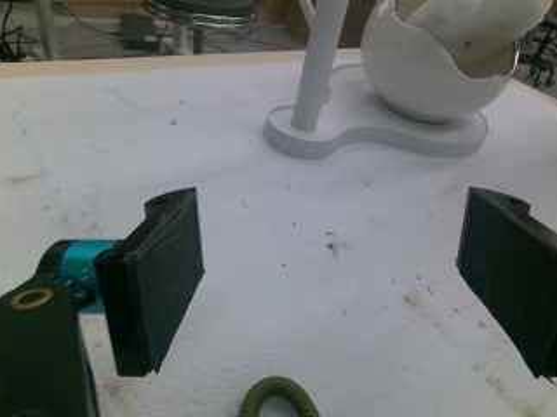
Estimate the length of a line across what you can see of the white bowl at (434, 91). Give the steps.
Actual span ≈ 12.2 cm
Opposite edges: (363, 45), (500, 92)
Apparent span = √((500 − 363)² + (92 − 45)²) = 145 px
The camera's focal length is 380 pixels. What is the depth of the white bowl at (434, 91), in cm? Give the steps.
Distance = focal length × actual span ÷ apparent span = 380 × 12.2 ÷ 145 = 32.0 cm
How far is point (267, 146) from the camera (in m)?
0.286
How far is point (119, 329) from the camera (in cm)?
7.2
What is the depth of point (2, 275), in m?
0.163
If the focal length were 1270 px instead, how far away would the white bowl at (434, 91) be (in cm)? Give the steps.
Distance = focal length × actual span ÷ apparent span = 1270 × 12.2 ÷ 145 = 106.9 cm
